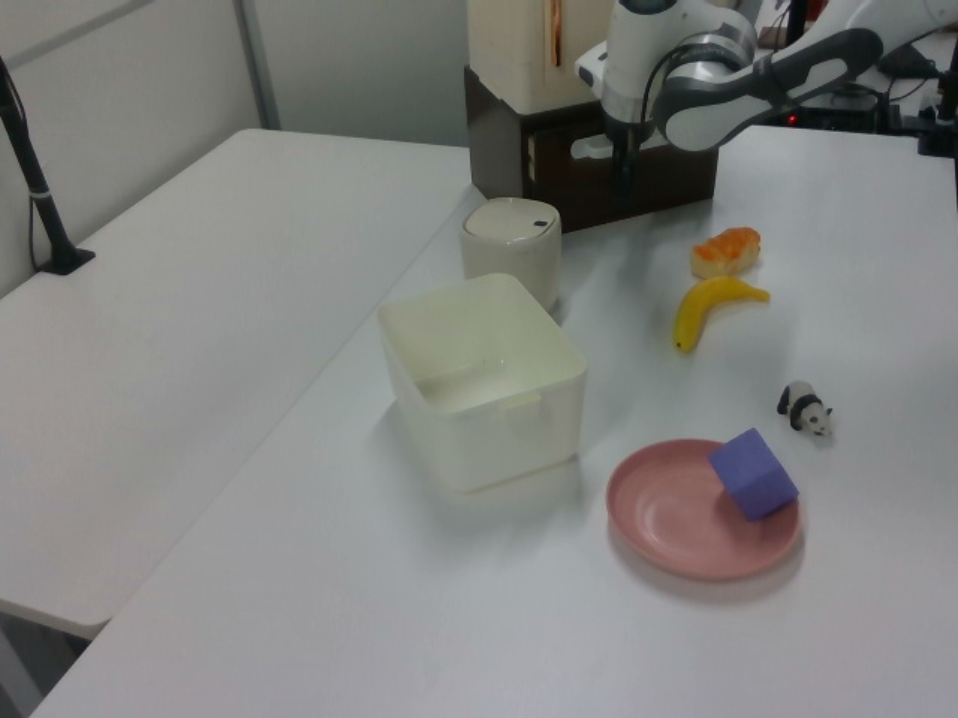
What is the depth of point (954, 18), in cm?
91.3
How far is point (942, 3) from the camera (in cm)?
89.5
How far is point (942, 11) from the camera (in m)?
0.90
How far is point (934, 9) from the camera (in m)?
0.90
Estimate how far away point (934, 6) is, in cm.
90.1
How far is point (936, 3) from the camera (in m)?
0.90
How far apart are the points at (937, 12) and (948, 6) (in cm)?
1.1
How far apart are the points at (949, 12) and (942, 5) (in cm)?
1.3
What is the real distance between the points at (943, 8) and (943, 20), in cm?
1.9
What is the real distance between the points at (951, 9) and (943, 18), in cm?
1.4
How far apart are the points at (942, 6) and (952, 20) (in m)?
0.03
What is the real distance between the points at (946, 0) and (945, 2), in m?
0.002
